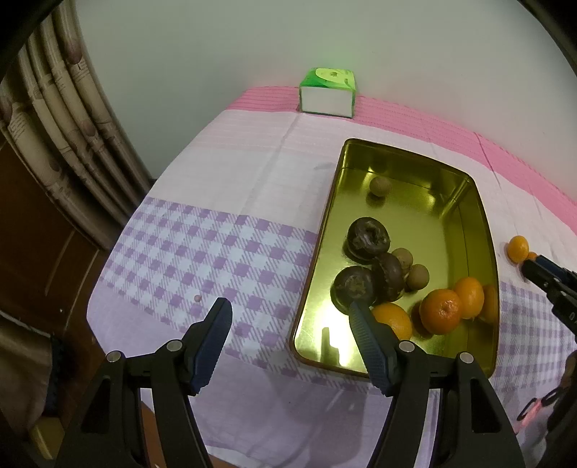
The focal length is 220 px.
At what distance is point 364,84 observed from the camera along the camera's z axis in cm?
36.8

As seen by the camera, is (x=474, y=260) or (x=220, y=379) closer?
(x=220, y=379)

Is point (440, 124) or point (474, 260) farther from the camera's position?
point (440, 124)

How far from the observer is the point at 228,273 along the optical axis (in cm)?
20.4

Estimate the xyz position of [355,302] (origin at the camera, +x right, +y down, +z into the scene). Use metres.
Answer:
(0.034, 0.030, 0.106)

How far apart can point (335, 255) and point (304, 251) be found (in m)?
0.03

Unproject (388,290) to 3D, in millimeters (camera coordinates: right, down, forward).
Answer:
(76, 36, 154)

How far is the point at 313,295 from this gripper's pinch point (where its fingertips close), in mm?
63

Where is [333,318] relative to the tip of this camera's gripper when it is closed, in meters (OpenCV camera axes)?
(0.038, 0.029, 0.047)

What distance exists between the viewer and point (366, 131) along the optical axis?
12.43 inches

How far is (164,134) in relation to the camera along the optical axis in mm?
657

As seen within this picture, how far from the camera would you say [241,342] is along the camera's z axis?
0.17 meters

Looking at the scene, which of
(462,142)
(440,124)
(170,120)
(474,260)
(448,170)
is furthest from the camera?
(170,120)

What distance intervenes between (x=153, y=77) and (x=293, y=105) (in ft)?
1.62

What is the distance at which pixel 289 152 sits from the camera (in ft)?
0.95

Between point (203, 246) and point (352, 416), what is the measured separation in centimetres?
21.5

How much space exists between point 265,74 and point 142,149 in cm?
67.7

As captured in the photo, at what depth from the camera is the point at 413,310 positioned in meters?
0.17

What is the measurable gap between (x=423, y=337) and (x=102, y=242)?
1115 millimetres

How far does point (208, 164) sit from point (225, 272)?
172 mm

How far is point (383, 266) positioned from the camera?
0.16m

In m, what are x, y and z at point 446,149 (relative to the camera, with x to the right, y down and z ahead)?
(0.280, -0.166, 0.293)

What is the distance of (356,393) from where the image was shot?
143 mm

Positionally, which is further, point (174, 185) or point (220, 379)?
point (174, 185)

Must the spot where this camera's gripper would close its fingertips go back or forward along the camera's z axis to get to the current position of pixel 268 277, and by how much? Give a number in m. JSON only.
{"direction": "forward", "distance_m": 0.069}

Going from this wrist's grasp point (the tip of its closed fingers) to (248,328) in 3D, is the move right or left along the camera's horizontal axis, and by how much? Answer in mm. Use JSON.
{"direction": "left", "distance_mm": 34}

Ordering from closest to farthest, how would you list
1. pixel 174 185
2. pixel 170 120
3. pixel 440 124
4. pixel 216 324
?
pixel 216 324 < pixel 174 185 < pixel 440 124 < pixel 170 120
